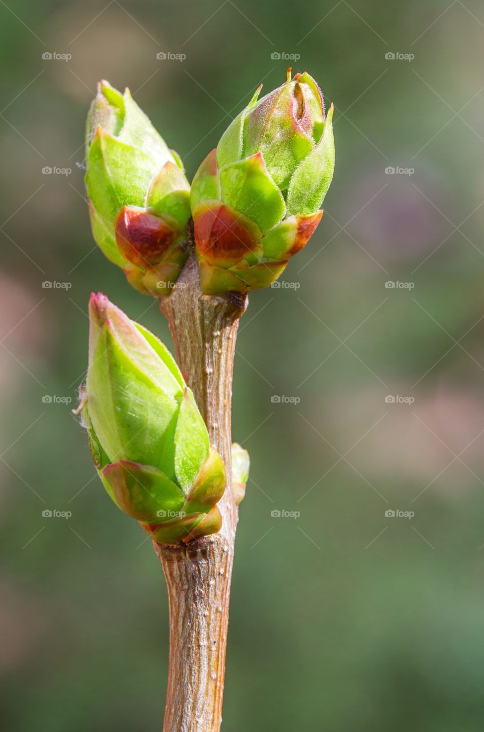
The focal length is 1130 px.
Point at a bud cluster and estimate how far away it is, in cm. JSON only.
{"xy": [222, 194], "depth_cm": 6.1}
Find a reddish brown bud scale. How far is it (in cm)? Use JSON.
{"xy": [222, 235], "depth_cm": 6.1}
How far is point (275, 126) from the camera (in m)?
0.060
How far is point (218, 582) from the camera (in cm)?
6.2
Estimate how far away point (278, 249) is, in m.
0.062
